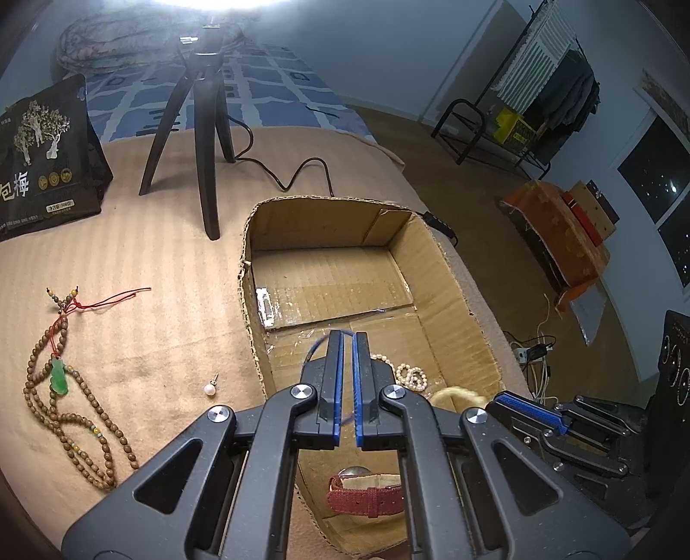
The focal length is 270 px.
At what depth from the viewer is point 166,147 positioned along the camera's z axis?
11.14 inches

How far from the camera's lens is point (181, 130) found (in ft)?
1.019

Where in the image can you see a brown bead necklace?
(66, 417)

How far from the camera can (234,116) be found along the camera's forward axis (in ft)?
1.310

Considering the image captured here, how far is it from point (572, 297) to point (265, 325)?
1.517 metres

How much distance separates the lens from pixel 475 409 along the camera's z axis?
0.218ft

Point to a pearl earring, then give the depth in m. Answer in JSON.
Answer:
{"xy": [209, 389], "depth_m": 0.163}

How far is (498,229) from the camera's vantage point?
1227mm

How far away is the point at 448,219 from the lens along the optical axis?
42.63 inches

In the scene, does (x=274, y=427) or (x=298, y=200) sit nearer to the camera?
(x=274, y=427)

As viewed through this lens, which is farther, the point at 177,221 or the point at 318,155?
the point at 318,155

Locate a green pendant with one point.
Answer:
(58, 377)

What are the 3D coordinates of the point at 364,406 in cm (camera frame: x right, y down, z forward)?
(0.6, 4.2, 7.5)

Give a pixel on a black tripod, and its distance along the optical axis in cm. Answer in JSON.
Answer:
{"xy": [207, 129], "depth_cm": 18.5}

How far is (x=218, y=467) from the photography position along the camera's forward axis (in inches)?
1.87

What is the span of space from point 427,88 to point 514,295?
5.059 ft

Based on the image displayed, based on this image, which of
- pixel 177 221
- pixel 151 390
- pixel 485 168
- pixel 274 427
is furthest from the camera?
pixel 485 168

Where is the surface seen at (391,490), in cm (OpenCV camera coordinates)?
(2.6, 12.6, 11.2)

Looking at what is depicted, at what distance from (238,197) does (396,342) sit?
23.3cm

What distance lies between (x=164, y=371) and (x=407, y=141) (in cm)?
161.7

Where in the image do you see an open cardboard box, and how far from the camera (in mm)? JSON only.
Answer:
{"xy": [427, 253], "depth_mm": 255}

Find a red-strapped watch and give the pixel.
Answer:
[367,499]

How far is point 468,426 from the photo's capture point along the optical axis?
6.0 centimetres
